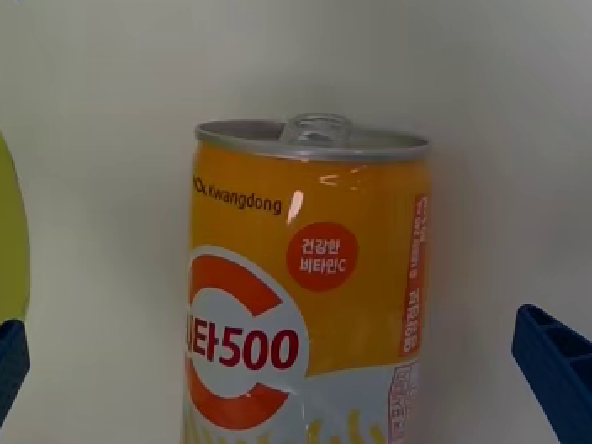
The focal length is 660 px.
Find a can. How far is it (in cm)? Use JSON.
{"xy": [303, 332], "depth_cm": 12.4}
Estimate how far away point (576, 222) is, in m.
0.146
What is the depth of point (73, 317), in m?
0.223
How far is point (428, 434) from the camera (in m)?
0.166
